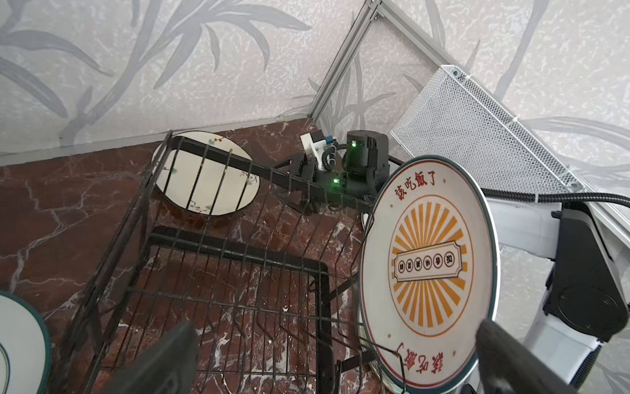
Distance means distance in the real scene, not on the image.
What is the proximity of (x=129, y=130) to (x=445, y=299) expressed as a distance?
24.00 inches

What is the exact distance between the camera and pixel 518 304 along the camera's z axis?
0.674 m

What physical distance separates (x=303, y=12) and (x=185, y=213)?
46.4 centimetres

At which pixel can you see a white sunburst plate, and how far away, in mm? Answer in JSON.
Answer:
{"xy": [427, 274], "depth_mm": 267}

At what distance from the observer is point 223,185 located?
0.578 m

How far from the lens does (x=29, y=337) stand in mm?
343

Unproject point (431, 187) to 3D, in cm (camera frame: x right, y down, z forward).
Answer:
(12.0, -1.0, 27.7)

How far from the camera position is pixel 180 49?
0.502m

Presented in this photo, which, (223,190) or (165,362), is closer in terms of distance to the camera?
(165,362)

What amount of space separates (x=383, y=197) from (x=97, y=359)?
350 mm

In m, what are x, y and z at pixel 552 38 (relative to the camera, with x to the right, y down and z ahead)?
(0.459, -0.287, 0.487)

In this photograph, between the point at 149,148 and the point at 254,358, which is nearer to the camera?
the point at 254,358

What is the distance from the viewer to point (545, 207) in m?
0.316

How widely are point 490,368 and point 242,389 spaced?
16.39 inches

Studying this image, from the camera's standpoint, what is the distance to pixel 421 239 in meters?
0.284

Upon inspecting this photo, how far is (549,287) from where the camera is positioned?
1.080ft

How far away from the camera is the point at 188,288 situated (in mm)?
455

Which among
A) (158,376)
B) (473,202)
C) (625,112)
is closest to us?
(158,376)
